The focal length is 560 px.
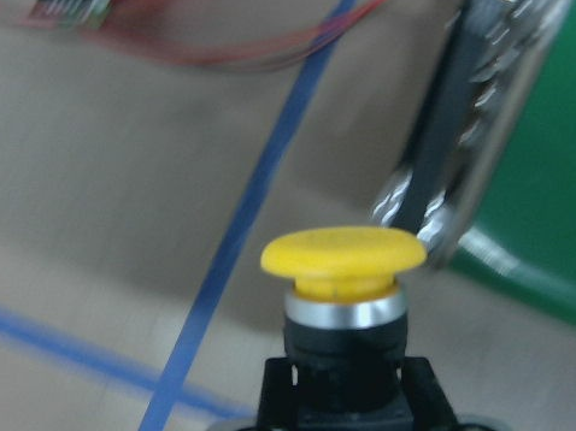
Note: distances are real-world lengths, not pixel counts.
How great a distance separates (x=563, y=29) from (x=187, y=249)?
17.2cm

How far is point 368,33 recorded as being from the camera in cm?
25.3

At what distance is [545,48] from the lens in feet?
0.600

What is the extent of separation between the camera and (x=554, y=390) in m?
0.264

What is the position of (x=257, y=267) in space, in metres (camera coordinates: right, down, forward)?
(-0.014, 0.024, 0.254)

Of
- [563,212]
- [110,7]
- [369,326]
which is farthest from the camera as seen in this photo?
[110,7]

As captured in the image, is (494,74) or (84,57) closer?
(494,74)

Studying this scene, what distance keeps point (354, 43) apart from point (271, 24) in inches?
1.53

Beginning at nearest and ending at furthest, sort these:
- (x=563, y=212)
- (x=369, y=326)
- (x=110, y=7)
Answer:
(x=369, y=326) < (x=563, y=212) < (x=110, y=7)

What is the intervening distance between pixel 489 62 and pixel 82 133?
17.2 centimetres

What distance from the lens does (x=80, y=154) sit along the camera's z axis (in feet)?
0.813

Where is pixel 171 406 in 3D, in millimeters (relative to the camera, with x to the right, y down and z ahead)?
(-52, 85, 254)

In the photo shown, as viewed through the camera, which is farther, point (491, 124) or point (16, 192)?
point (16, 192)

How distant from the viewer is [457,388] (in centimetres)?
26.1

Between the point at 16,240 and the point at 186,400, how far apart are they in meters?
0.103

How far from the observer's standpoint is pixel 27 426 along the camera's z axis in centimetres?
25.1

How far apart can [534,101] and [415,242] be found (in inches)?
3.25

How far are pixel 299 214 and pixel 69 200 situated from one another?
0.334 feet

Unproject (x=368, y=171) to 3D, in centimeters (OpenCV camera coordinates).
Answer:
(3.7, -2.0, 25.5)

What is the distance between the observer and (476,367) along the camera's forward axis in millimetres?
261

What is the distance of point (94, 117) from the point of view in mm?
247

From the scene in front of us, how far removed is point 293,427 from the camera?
0.128m
